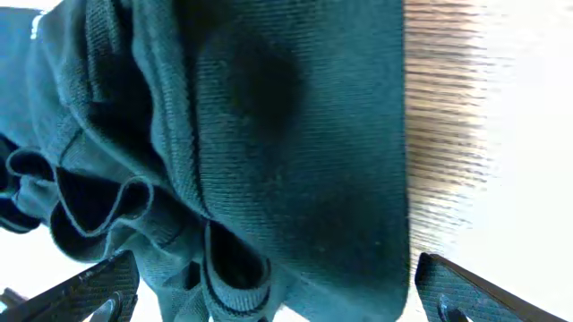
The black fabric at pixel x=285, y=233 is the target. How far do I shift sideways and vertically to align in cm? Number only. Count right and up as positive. 0.1, 2.0
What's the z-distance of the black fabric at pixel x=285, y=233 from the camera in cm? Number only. 7.9
